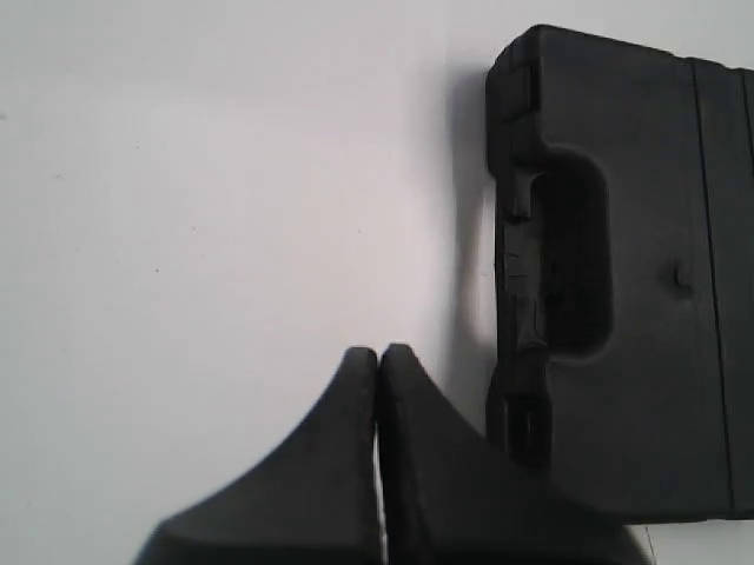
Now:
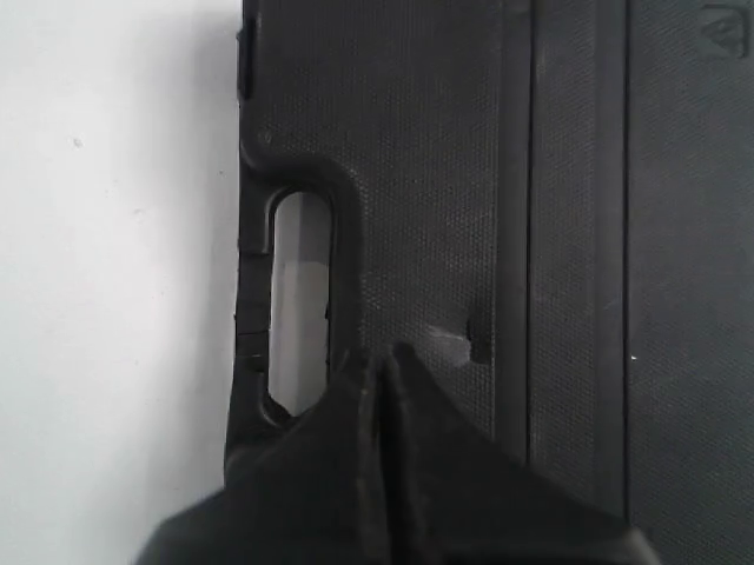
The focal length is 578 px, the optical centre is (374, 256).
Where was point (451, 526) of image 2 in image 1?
on the gripper
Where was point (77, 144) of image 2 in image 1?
out of view
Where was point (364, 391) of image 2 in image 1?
on the gripper
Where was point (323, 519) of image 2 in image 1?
on the gripper
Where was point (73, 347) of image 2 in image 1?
out of view
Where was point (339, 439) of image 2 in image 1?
on the gripper
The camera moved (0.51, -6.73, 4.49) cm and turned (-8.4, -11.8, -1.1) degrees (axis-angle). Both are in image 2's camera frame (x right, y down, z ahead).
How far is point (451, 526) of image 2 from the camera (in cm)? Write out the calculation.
Same point in image 1: it moves with the camera, so can't triangulate
Estimated depth ≈ 5.6 cm
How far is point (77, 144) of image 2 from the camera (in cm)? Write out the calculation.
Same point in image 1: out of view, so can't triangulate
Estimated depth ≈ 26.9 cm
